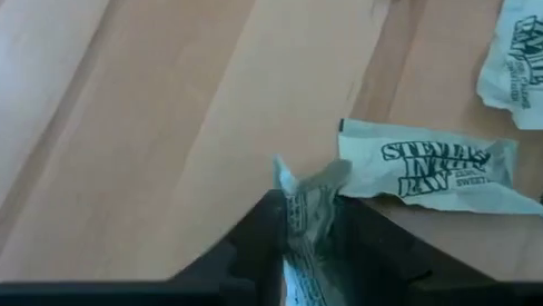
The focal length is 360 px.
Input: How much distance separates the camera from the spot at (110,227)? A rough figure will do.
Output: I'd say 5 inches.
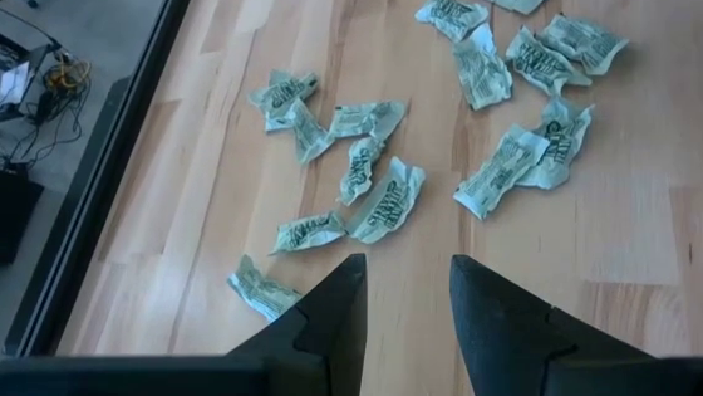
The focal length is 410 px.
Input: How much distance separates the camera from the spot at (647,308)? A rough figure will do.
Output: I'd say 7 inches.
